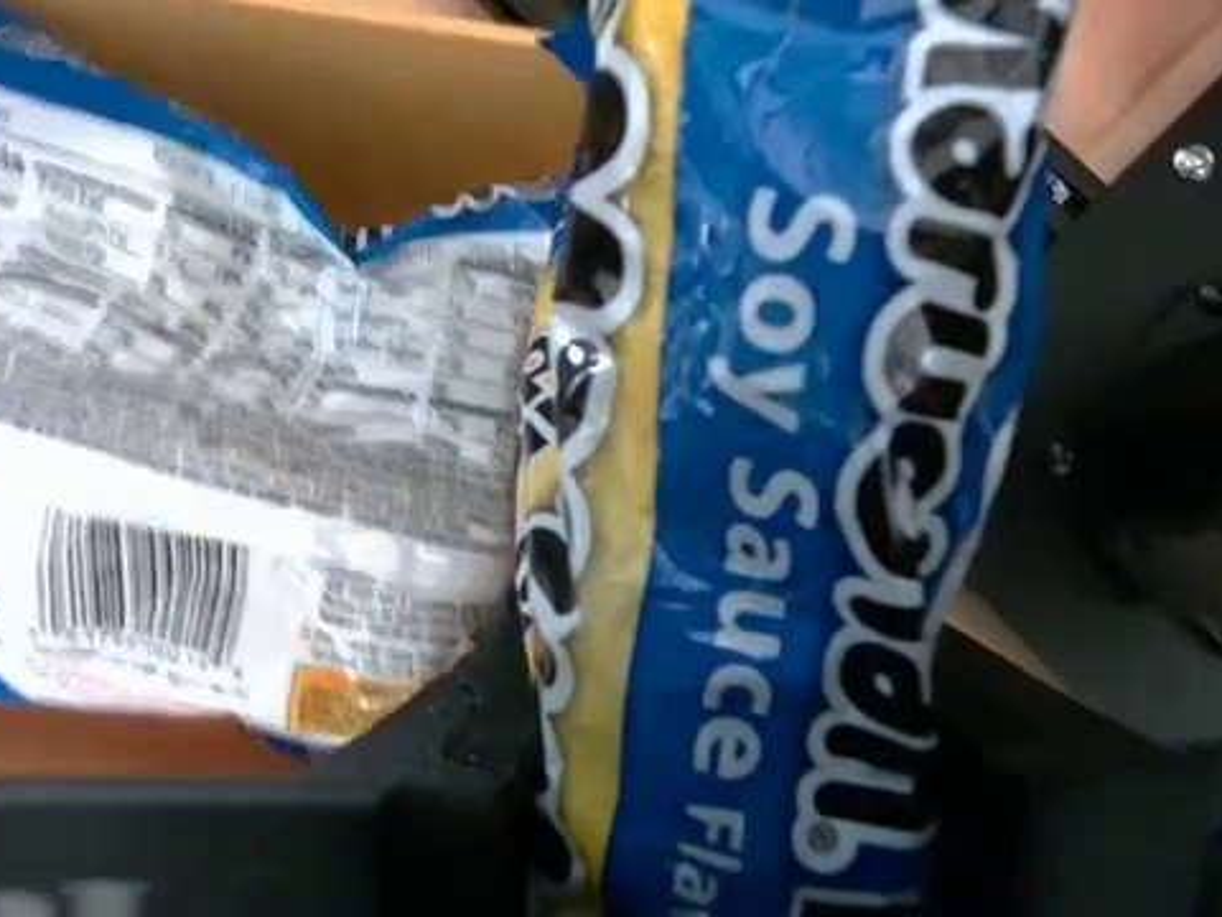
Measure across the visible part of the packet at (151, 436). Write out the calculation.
Physical span ≈ 9.2 cm
Edge pixels: (114, 707), (196, 119)
Apparent span = √((196 − 114)² + (707 − 119)²) = 594 px
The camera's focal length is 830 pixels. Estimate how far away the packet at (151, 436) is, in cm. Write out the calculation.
Depth = focal length × physical span / apparent span = 830 × 9.2 / 594 = 12.9 cm
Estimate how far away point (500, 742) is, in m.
0.06
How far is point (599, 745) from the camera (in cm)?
6.3
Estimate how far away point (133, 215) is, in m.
0.12
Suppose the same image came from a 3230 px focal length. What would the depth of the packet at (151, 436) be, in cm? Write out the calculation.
Depth = focal length × physical span / apparent span = 3230 × 9.2 / 594 = 50.0 cm
